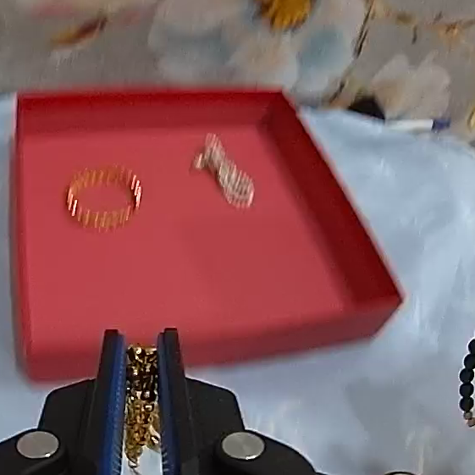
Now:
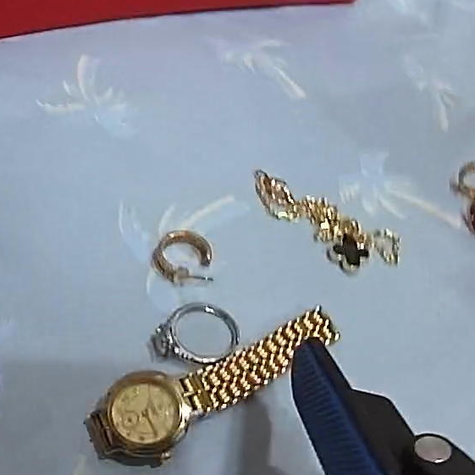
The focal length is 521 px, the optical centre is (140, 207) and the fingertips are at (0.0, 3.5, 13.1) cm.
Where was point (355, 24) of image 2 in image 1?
[369, 367]
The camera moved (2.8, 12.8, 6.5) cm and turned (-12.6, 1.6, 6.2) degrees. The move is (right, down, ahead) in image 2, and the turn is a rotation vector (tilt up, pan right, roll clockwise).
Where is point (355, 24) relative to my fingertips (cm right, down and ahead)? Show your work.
Same point in image 1: (369, 367)
Lens distortion: too large to triangulate
Depth by eye: about 27.5 cm
Right of the camera: about 12.7 cm
Down from the camera: about -10.8 cm
From the fingertips = (right, down, depth) - fingertips = (12.7, -10.8, 27.5) - (0.0, 3.5, 13.1) = (12.7, -14.3, 14.4) cm
Would closing now pinch that exact spot? no
